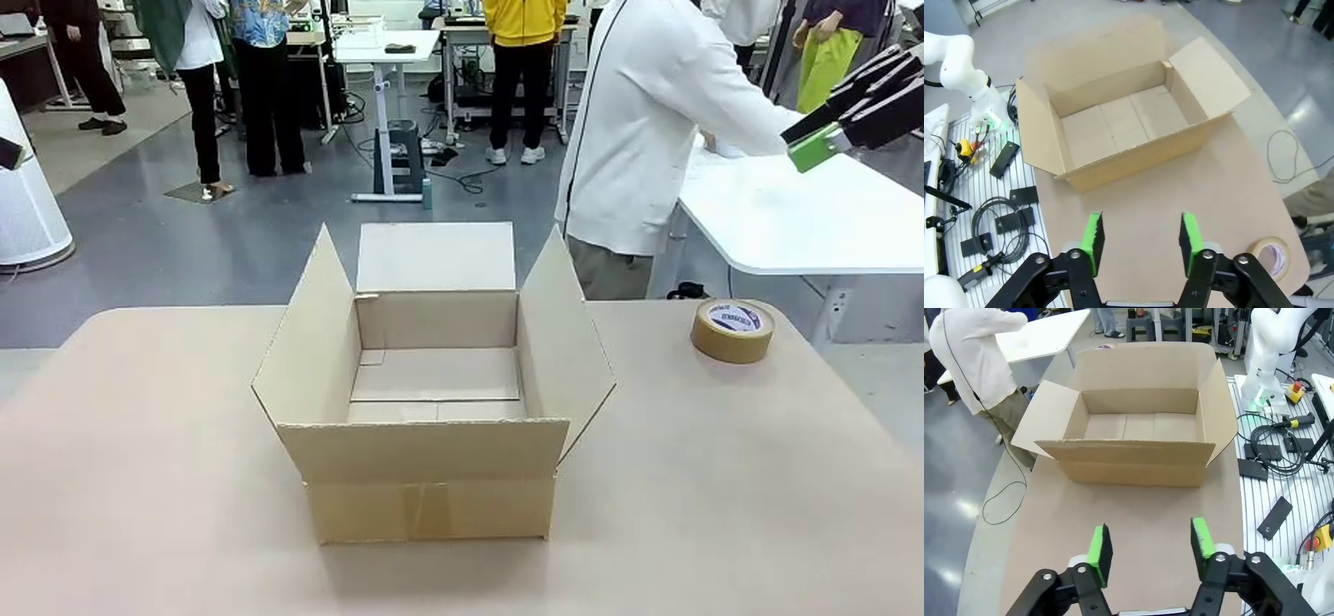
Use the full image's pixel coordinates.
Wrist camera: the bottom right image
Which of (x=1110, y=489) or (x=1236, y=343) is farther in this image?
(x=1236, y=343)

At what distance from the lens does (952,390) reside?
238.4 cm

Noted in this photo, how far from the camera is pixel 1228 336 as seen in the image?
2.239 meters

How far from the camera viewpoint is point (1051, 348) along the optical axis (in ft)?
3.531

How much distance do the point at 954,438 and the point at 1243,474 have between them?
110.74 inches

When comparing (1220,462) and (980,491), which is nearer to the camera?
(1220,462)

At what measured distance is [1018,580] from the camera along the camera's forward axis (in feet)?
1.645

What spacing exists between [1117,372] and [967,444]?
221.3 cm

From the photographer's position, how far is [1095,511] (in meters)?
0.577

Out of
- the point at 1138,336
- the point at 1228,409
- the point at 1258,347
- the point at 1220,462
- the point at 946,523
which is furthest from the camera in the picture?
the point at 1138,336

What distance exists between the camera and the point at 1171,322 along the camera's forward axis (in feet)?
7.515

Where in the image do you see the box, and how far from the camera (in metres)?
(1129,467), 0.499 metres

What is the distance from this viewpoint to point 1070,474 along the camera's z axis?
58.6cm

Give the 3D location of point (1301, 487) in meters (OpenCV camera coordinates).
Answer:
(0.620, 0.080, 0.670)

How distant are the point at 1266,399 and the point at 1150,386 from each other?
55.2 cm

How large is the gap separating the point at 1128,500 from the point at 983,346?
0.913m

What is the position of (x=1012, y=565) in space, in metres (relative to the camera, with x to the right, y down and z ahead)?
(-0.306, 0.264, 0.523)

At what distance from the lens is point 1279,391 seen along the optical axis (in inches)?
31.70
